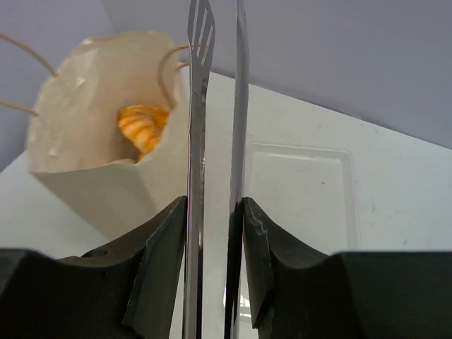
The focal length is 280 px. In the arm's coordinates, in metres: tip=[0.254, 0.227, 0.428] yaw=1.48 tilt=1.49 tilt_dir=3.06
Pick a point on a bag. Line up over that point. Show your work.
Bag: pixel (75, 140)
Going straight down, the gripper lands at: (241, 314)
Gap right in the image ≈ -0.246 m
Gap up in the image ≈ 0.213 m
Image right, in the arm's axes = (cos(yaw), sin(yaw)) = (cos(1.48), sin(1.48)) = (0.091, 0.996)
Image up, in the arm's axes = (-sin(yaw), cos(yaw)) = (-0.996, 0.091)
Move = gap right * image right + gap up * image up = -0.246 * (0.091, 0.996) + 0.213 * (-0.996, 0.091) = (-0.235, -0.226) m
New position = tip + move = (0.254, 0.227) + (-0.235, -0.226) = (0.019, 0.001) m
Distance to move = sqrt((-0.235)^2 + (-0.226)^2) = 0.326 m
Lined up to begin with (within 0.02 m)? 0.326 >= 0.02, so no
